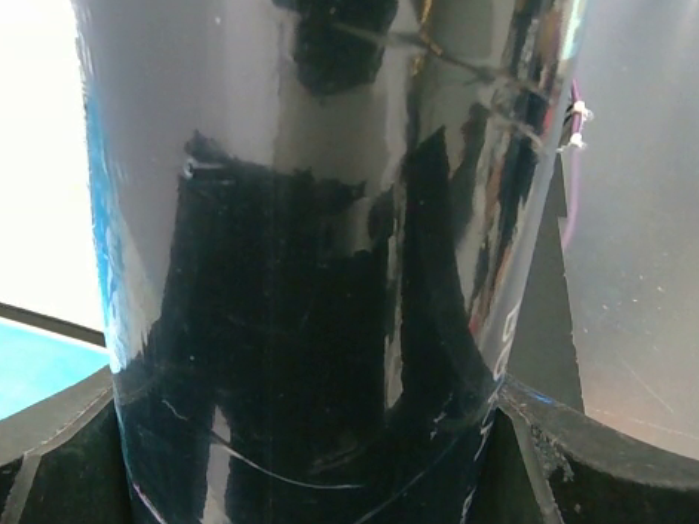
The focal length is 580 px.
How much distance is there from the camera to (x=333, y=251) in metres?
0.069

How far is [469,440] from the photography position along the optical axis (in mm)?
95

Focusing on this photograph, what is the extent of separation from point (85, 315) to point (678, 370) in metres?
0.401

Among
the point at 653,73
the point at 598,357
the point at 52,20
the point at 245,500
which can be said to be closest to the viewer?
the point at 245,500

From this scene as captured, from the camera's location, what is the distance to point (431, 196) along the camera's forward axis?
71mm

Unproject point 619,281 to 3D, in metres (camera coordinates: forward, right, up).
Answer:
(0.439, 0.198, -0.015)

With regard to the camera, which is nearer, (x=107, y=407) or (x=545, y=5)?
(x=545, y=5)

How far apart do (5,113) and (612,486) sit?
0.483m

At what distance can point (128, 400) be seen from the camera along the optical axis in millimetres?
89

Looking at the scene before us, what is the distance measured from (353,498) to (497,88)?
0.059 m

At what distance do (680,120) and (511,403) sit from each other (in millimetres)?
528

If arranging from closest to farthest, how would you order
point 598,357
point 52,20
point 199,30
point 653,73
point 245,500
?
point 199,30, point 245,500, point 598,357, point 52,20, point 653,73

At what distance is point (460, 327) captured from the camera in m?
0.082

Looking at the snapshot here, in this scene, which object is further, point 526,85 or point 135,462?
point 135,462

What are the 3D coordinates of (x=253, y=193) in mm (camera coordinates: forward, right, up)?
(65, -11, 8)

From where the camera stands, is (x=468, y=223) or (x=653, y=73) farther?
(x=653, y=73)

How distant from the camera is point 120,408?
93 millimetres

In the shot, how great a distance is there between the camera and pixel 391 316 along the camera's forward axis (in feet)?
0.244

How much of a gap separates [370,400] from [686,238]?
47.1cm

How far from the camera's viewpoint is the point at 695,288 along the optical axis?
44.7 centimetres

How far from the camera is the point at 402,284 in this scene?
0.073 m

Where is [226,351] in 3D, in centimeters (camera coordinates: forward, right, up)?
(7.4, -1.6, -1.1)

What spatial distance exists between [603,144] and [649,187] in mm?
52
